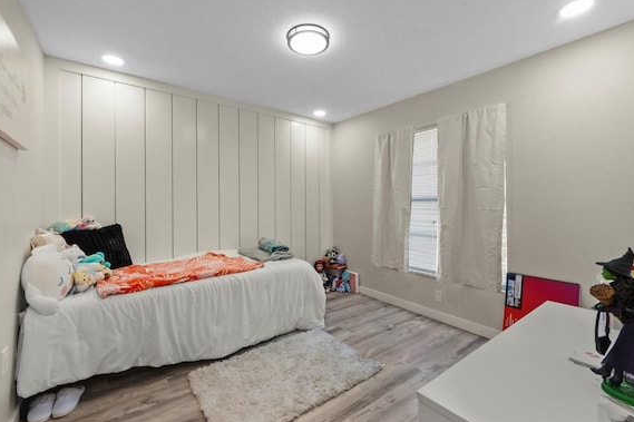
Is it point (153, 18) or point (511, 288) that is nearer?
point (153, 18)

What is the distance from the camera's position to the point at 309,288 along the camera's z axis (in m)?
2.91

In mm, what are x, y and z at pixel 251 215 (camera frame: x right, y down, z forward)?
(-845, 54, 3627)

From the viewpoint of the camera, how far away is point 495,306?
2.74 meters

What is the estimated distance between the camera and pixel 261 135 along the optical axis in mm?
3695

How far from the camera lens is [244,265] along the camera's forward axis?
2684 millimetres

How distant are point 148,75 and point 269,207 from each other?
1.95 meters

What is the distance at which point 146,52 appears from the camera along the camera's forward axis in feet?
7.67

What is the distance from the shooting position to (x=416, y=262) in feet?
11.3

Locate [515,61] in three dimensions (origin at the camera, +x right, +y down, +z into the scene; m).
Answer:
(1.73, -1.31, 2.58)

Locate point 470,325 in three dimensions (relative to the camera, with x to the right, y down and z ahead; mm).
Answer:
(1499, 1123, 2900)

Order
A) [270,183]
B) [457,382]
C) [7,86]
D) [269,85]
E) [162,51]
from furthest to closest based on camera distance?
1. [270,183]
2. [269,85]
3. [162,51]
4. [7,86]
5. [457,382]

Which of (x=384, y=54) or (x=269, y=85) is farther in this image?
(x=269, y=85)

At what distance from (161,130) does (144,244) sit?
3.91 feet

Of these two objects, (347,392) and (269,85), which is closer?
(347,392)

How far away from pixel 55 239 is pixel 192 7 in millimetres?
1925

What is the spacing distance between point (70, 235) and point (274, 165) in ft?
7.43

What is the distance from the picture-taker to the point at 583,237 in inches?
89.0

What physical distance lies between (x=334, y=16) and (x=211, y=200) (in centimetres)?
227

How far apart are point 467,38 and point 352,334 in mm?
2703

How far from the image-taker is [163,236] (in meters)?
2.97

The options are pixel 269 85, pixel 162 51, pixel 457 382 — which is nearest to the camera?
pixel 457 382

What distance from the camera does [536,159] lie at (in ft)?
8.15
